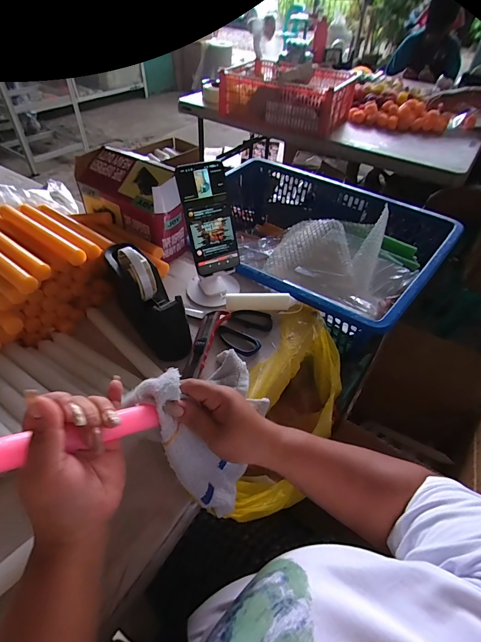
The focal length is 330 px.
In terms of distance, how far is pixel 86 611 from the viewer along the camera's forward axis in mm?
233

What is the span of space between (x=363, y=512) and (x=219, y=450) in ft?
0.52

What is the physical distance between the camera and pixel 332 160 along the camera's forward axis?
180.1 cm

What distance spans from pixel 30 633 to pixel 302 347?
0.43 metres

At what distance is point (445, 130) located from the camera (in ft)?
4.30

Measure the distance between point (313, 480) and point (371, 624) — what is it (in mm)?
140

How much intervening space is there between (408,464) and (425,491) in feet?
0.15

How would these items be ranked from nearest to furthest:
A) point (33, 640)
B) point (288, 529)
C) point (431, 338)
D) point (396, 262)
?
point (33, 640)
point (288, 529)
point (396, 262)
point (431, 338)

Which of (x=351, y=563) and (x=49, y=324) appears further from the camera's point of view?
(x=49, y=324)

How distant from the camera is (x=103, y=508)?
0.25 metres

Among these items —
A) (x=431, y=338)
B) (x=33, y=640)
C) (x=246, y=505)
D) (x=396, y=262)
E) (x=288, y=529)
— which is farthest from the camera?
(x=431, y=338)

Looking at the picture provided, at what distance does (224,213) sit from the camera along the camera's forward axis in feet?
1.70

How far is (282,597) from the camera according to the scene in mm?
233

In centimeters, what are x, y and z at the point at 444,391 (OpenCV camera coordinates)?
(49.5, 17.0, 80.0)

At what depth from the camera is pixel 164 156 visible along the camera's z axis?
2180mm

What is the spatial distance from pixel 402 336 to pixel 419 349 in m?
0.08

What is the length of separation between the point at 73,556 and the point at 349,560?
20.1cm

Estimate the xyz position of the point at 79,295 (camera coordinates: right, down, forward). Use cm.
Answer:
(-26.1, -4.2, 53.6)

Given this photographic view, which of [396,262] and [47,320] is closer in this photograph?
[47,320]

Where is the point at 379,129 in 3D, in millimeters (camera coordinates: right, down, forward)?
(570, -786, 1359)

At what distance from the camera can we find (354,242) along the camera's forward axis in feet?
2.43

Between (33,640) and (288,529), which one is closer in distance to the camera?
(33,640)

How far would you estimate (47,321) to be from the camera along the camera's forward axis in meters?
0.51
